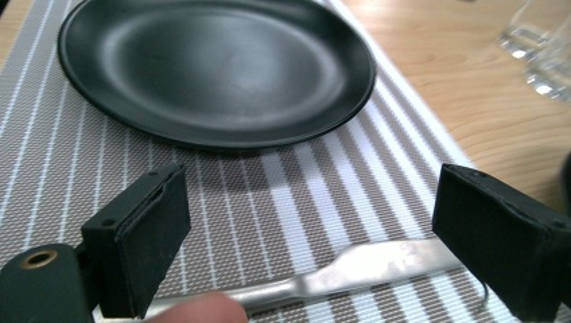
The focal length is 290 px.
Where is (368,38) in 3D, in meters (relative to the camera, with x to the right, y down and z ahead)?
(0.087, -0.128, 0.302)

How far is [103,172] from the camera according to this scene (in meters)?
0.16

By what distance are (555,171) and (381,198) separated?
0.507 feet

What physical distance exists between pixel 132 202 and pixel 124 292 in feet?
0.07

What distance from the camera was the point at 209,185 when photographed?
16.2 cm

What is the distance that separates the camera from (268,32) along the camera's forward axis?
0.847 ft

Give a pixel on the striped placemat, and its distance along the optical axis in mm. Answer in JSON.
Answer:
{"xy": [61, 168], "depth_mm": 153}

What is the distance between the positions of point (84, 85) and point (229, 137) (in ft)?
0.27

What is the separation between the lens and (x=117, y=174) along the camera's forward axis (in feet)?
0.52

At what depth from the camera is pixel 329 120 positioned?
6.89 inches

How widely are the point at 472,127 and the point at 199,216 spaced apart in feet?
0.73

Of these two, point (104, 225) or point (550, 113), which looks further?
point (550, 113)

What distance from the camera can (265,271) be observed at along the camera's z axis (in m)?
0.14

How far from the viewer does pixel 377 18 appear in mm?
338

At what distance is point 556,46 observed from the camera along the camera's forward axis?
279mm

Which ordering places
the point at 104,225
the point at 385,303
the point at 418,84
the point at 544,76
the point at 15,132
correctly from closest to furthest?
the point at 104,225 → the point at 385,303 → the point at 15,132 → the point at 418,84 → the point at 544,76

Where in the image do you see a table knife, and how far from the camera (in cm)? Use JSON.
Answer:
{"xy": [350, 269], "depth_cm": 14.0}

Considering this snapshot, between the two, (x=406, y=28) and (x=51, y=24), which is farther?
(x=406, y=28)

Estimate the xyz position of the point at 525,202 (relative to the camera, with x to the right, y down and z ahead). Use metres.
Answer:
(0.059, 0.010, 0.071)
